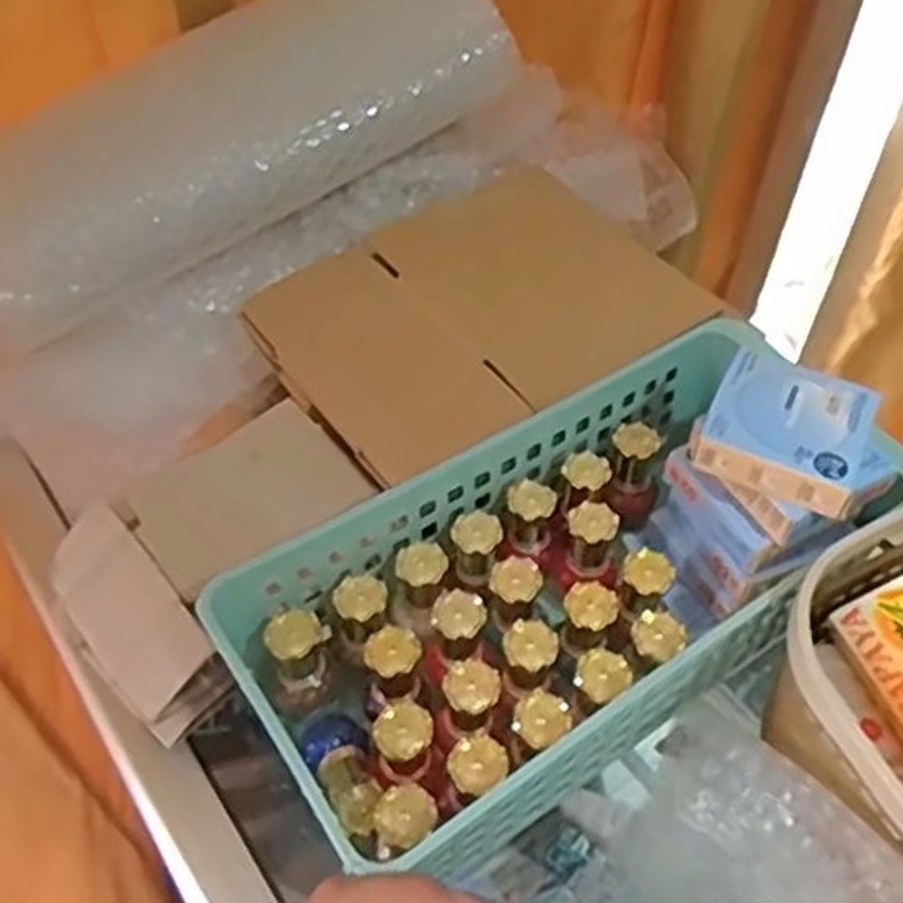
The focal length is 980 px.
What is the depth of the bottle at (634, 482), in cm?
49.3
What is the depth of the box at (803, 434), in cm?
42.1
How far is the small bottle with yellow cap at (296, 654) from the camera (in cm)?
41.8
